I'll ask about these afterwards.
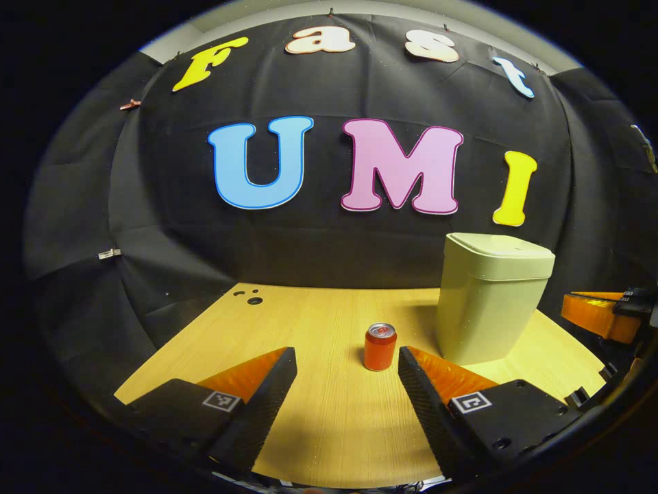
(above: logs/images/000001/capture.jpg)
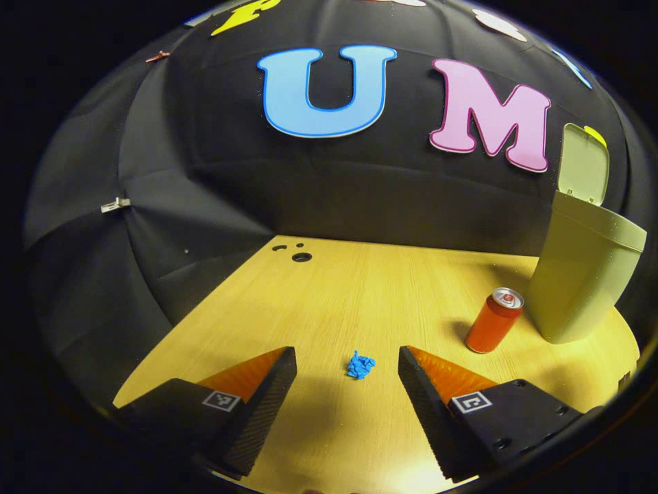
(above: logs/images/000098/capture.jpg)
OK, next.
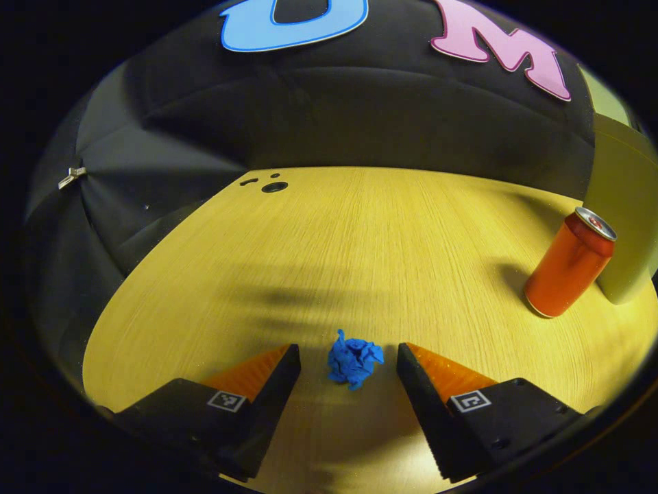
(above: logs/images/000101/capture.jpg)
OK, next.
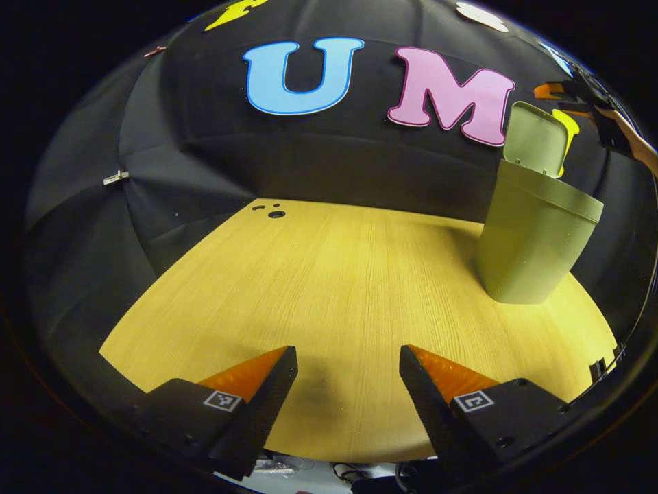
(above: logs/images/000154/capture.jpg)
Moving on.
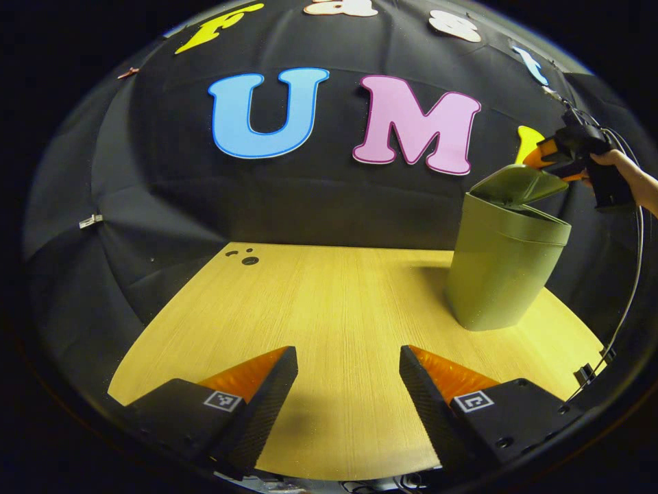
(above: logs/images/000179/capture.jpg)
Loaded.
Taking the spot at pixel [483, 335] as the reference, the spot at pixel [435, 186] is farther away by nine inches.
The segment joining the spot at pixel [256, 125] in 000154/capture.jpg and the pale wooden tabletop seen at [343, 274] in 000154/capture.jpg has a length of twenty-one inches.
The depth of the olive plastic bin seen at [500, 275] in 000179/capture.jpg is eleven inches.
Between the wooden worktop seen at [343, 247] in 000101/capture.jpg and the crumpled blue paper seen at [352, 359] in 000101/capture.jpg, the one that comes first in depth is the crumpled blue paper.
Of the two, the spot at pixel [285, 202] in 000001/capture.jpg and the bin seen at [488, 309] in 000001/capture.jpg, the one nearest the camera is the bin seen at [488, 309] in 000001/capture.jpg.
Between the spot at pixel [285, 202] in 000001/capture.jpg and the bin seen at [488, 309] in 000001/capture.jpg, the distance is twenty-three inches.
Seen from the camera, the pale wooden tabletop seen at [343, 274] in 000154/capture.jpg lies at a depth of sixteen inches.
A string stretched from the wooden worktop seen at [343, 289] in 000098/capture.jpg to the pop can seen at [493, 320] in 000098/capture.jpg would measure eleven inches.
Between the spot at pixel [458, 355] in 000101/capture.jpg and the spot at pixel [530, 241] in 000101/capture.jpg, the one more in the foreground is the spot at pixel [458, 355] in 000101/capture.jpg.
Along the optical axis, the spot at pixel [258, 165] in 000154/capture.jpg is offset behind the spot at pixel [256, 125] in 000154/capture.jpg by four inches.
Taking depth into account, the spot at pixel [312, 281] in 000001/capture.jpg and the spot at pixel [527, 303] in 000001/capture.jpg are twenty-five inches apart.
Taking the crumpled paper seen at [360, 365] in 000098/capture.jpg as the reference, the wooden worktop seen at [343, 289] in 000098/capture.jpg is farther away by seven inches.
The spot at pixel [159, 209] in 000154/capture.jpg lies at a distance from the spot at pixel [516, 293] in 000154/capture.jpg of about forty-one inches.
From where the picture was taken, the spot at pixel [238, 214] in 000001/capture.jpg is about twenty-six inches away.
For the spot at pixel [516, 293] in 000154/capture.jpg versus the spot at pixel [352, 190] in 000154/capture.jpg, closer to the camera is the spot at pixel [516, 293] in 000154/capture.jpg.
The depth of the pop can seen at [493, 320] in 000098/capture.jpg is nine inches.
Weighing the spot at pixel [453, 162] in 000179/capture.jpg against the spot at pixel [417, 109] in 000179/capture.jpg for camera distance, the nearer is the spot at pixel [417, 109] in 000179/capture.jpg.
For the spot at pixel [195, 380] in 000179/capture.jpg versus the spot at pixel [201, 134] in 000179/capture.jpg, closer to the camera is the spot at pixel [195, 380] in 000179/capture.jpg.
